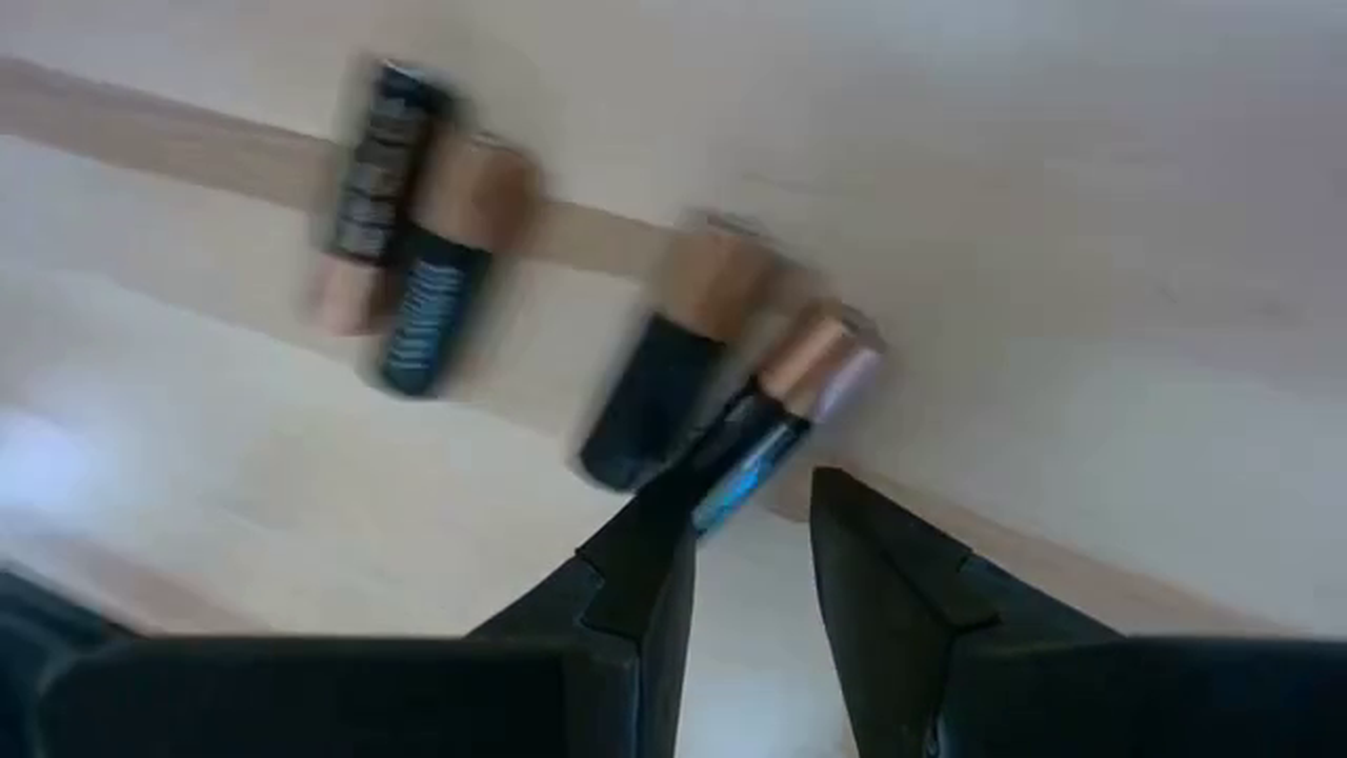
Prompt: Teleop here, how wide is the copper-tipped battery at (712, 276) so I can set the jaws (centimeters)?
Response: My estimate is 1.3cm.

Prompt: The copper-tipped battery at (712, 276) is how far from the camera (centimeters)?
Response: About 10.4cm from the camera.

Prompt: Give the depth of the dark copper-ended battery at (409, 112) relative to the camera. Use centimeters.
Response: It's roughly 11.2cm from the lens.

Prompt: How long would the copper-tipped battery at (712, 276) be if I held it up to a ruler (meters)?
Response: Probably 0.048m.

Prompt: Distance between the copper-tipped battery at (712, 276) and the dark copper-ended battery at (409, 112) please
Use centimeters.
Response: approx 5.7cm

